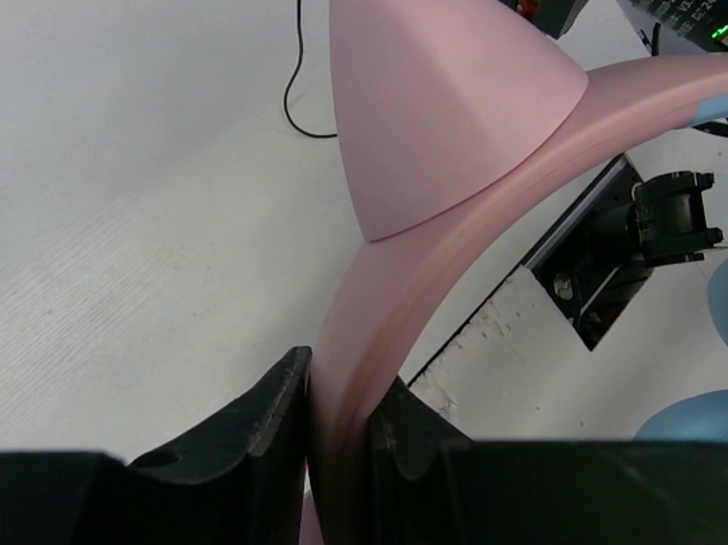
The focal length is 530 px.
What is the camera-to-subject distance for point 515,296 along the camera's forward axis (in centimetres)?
53.9

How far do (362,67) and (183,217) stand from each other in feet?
1.156

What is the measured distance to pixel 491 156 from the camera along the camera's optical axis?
0.297 ft

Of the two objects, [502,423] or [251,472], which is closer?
[251,472]

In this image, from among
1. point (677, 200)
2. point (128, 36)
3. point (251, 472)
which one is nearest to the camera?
point (251, 472)

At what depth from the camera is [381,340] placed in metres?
0.096

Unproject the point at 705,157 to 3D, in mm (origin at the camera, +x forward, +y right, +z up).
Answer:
(685, 443, 149)

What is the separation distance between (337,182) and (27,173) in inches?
9.57

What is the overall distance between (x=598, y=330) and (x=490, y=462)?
1.980ft

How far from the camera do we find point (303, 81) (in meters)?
0.479

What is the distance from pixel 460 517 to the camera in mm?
32

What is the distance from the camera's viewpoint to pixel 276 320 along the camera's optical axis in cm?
44.0

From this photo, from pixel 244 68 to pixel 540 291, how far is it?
361 millimetres

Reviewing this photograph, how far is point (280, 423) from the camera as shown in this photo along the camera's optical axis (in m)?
0.090

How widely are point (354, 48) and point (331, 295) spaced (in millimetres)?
368

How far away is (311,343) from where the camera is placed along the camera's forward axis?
17.73 inches

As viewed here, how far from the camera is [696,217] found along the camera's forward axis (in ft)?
1.466

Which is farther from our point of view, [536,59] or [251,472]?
[536,59]

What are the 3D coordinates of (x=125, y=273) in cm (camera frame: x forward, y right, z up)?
(39.9, -18.4, -0.1)

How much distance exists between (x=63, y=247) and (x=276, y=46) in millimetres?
249

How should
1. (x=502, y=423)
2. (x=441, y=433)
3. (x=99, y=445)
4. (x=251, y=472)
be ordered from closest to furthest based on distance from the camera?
(x=251, y=472) < (x=441, y=433) < (x=99, y=445) < (x=502, y=423)

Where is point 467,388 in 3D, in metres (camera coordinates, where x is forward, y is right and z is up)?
(0.503, 0.100, -0.113)

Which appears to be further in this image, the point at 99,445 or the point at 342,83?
the point at 99,445
